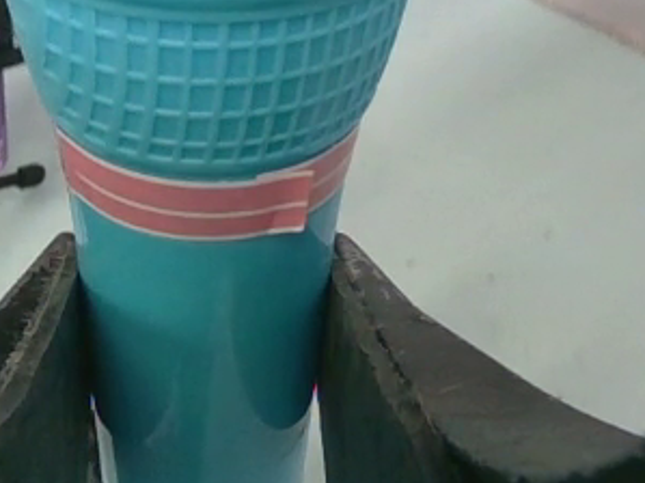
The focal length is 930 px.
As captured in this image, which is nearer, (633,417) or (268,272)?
(268,272)

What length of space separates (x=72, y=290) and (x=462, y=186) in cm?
51.9

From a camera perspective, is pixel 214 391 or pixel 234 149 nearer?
pixel 234 149

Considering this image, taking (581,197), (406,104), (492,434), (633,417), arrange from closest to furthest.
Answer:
(492,434) < (633,417) < (581,197) < (406,104)

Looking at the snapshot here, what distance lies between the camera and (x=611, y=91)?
679 millimetres

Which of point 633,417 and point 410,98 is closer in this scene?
point 633,417

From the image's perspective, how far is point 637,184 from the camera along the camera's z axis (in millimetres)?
614

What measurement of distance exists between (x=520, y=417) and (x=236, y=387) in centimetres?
4.3

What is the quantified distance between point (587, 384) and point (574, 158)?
177 millimetres

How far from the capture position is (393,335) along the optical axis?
0.337 ft

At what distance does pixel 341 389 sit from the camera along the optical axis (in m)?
0.115

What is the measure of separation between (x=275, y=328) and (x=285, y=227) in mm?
16

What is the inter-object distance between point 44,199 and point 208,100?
0.561 m

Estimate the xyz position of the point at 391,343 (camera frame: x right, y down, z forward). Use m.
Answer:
(0.007, 0.010, 0.100)

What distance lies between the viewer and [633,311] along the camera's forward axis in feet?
1.790

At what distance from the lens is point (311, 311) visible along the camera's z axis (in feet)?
0.377

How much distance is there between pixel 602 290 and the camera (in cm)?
55.5

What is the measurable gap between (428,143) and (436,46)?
4.52 inches

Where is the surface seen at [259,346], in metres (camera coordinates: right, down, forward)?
(-0.008, 0.012, 0.111)

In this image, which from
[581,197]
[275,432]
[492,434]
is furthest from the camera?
[581,197]

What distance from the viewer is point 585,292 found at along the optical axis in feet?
1.823

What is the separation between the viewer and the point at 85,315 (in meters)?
0.115

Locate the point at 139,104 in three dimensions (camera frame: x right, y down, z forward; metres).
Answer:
(-0.017, -0.013, 0.083)
